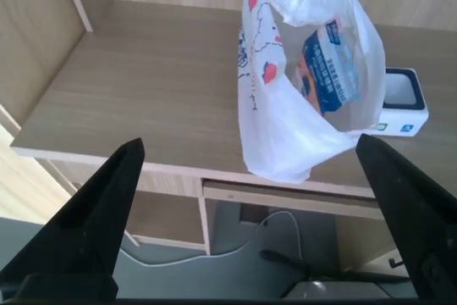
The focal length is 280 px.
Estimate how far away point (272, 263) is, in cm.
104.8
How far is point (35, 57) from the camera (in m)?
0.518
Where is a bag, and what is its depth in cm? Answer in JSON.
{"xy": [294, 138], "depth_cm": 33.9}
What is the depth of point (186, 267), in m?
1.039
